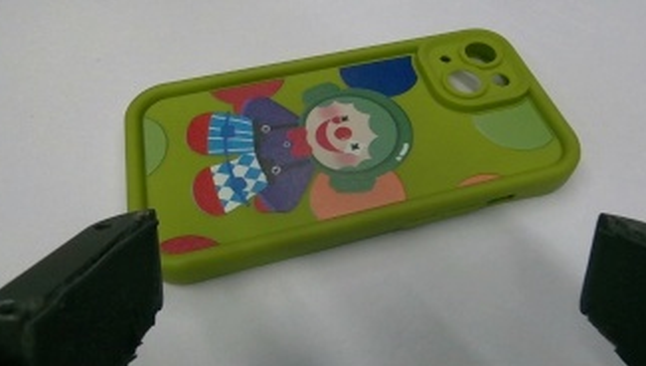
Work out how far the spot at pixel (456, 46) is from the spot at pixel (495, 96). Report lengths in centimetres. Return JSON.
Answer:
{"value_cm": 3.0}
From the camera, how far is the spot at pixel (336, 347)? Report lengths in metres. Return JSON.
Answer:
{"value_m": 0.123}
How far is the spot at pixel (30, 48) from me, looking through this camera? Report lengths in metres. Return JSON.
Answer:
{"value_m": 0.193}
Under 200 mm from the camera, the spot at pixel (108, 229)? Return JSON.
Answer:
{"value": true}
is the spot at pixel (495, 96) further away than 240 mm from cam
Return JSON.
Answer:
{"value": false}
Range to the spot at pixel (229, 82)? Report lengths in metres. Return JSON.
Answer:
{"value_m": 0.163}
